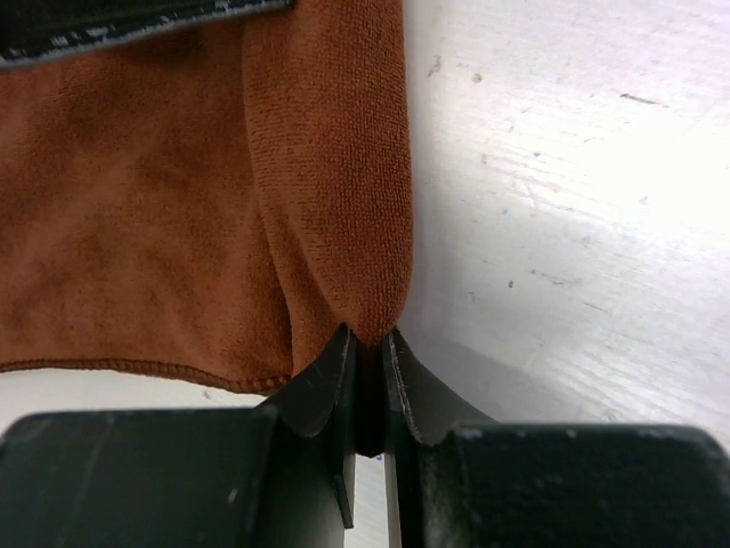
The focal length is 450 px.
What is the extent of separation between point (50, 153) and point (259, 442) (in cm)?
21.6

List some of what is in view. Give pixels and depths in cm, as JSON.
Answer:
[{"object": "brown cloth", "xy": [172, 194], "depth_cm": 17.8}]

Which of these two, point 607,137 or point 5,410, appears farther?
point 5,410

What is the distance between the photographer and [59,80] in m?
0.181

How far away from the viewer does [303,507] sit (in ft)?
0.158

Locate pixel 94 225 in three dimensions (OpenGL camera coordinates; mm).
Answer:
(-120, 24, -190)

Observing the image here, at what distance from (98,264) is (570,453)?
0.212m

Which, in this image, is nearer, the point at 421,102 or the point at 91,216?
the point at 421,102

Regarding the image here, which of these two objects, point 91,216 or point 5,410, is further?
point 5,410

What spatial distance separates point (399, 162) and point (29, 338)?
0.201 metres

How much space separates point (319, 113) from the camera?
0.134m

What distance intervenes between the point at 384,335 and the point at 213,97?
4.32 inches

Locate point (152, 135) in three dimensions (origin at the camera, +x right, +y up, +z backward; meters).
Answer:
(-0.088, 0.058, -0.176)

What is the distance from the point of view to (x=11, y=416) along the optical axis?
244 millimetres

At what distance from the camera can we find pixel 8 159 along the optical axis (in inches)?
7.70

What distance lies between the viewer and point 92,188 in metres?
0.189

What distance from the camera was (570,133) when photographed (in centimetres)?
13.9

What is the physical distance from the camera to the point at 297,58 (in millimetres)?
137
